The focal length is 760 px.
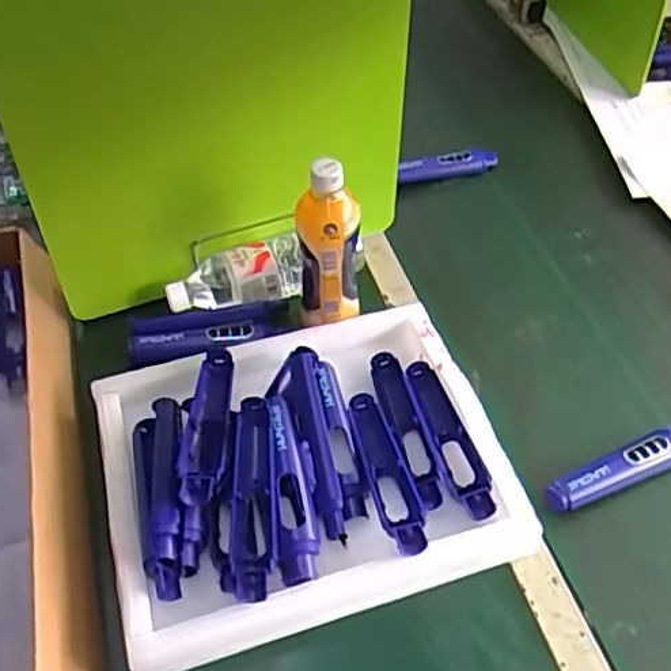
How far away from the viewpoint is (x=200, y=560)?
640mm

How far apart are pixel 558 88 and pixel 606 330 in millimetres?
476

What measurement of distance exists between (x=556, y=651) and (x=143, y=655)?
0.331 meters

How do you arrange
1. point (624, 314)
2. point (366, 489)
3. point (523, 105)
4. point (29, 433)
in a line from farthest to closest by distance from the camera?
point (523, 105) > point (624, 314) > point (29, 433) > point (366, 489)

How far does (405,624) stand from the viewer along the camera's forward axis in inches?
25.24

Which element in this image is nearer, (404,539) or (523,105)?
(404,539)

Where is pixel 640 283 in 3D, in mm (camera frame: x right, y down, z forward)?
(365, -63, 903)

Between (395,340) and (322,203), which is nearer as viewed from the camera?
(322,203)

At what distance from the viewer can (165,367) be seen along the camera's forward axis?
767 mm

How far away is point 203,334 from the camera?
823 millimetres

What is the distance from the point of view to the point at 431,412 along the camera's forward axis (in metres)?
0.780

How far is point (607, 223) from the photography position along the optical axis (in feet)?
3.164

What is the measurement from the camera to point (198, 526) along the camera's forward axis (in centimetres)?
64.5

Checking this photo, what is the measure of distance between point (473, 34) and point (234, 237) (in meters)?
0.679

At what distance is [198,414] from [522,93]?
77.4cm

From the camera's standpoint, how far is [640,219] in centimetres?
97.5

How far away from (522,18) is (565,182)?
1.396 ft

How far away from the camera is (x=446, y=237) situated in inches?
37.54

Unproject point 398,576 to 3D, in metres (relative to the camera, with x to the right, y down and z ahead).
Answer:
(0.053, 0.200, 0.631)

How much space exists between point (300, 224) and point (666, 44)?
2.797 feet

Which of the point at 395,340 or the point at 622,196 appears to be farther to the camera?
the point at 622,196

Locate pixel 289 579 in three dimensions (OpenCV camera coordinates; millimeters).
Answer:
(-37, 201, 627)

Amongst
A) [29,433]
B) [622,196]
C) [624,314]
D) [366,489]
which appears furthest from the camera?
[622,196]
